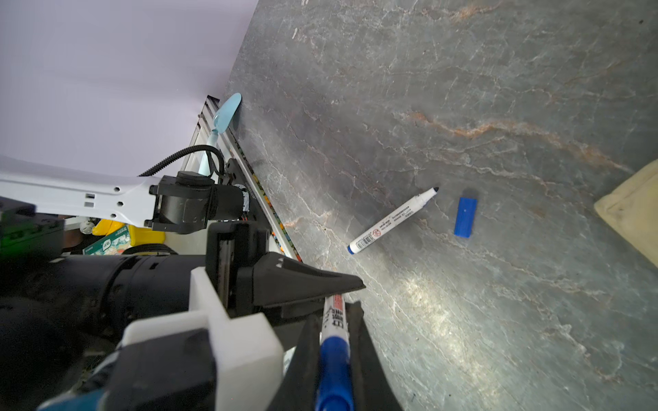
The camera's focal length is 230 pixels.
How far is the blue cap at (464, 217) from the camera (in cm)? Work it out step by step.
True size: about 3.3 cm
Opposite edges: (461, 236), (468, 198)
Apparent size = sqrt((468 - 461)^2 + (236 - 198)^2) = 39 px
Distance from the camera = focal length * true size / apparent size = 230 * 3.3 / 39 = 19.5 cm
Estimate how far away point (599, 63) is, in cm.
16.9
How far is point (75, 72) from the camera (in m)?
0.44
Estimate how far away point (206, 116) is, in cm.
59.0
